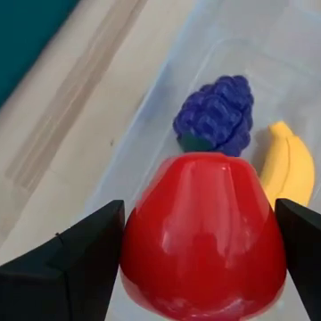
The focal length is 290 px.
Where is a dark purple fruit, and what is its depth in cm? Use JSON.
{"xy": [216, 114], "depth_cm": 16.7}
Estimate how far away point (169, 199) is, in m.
0.074
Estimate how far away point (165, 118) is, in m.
0.216
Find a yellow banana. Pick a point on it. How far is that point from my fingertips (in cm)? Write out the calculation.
Where the fingertips would meet: pixel (199, 211), depth: about 10.9 cm
Yellow banana: pixel (286, 165), depth: about 17.9 cm
Forward = object depth - fingertip depth = 17.9 - 10.9 = 7.0 cm
Right of the fingertips: about 6.1 cm
Down from the fingertips: about -1.6 cm
Distance = sqrt(forward^2 + right^2 + down^2) = sqrt(7.0^2 + 6.1^2 + (-1.6)^2) = 9.4 cm
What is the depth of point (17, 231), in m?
0.215
